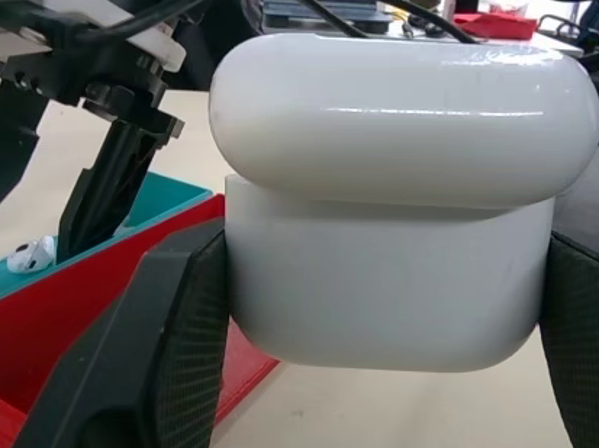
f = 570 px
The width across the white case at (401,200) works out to 4.9 cm.
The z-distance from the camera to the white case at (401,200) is 7.8 cm.
